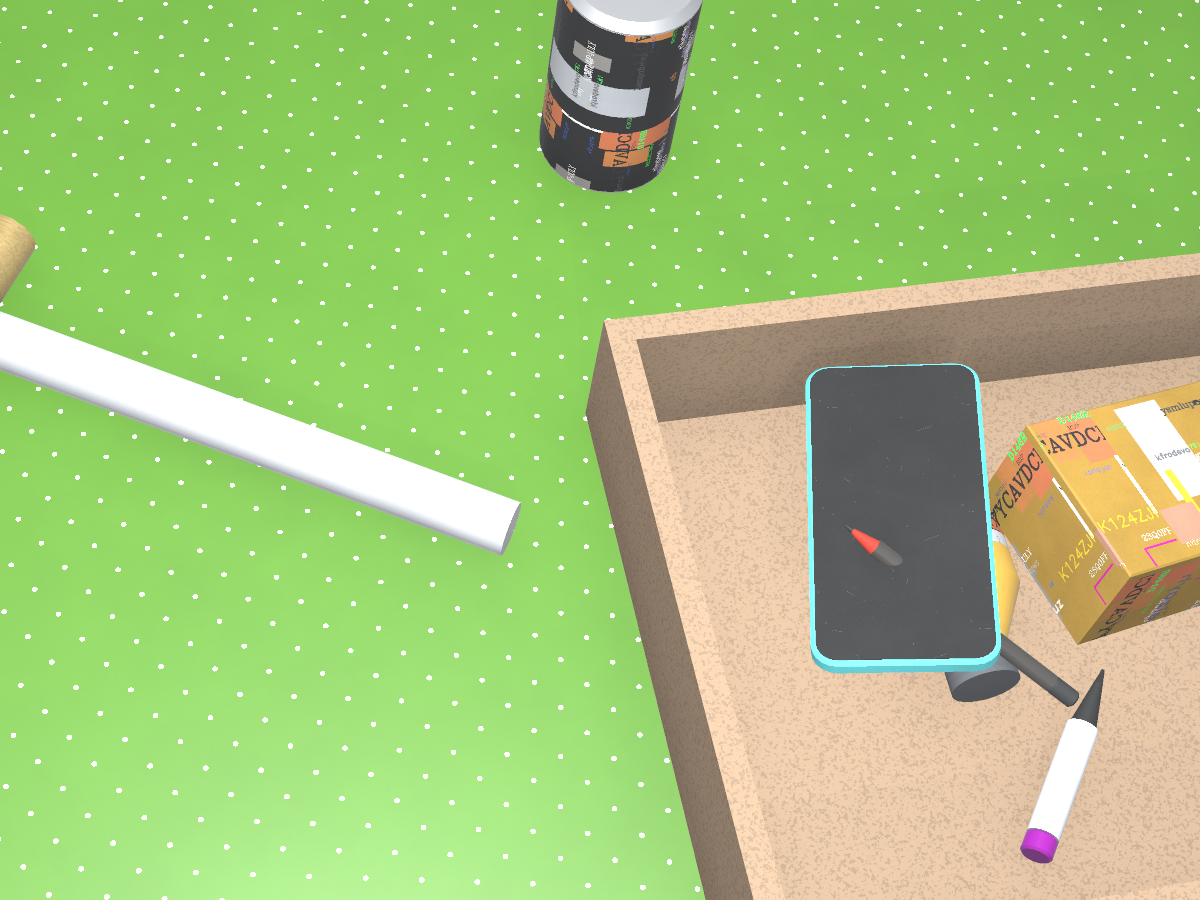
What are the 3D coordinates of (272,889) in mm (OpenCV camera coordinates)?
(-131, 176, 872)

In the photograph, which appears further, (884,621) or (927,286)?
(927,286)

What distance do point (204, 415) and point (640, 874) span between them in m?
0.276

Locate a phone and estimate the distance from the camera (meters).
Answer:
(909, 499), 0.915 meters

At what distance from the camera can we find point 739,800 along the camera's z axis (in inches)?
32.83

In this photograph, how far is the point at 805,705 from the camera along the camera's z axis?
3.079ft

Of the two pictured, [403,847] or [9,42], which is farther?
[9,42]

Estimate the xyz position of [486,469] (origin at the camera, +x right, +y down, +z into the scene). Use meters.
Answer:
(-0.051, 0.009, 0.986)

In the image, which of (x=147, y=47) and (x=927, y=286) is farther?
(x=147, y=47)

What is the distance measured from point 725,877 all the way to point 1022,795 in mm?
153

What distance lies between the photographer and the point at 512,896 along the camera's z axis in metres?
0.882

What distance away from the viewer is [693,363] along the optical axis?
969 millimetres

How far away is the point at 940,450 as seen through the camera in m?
0.930

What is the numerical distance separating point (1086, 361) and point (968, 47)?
0.687 ft

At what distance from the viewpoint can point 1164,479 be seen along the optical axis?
2.971 feet

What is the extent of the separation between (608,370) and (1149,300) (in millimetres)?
259

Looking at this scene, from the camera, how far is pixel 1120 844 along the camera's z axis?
0.921 metres

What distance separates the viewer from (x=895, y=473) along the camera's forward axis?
3.033 feet
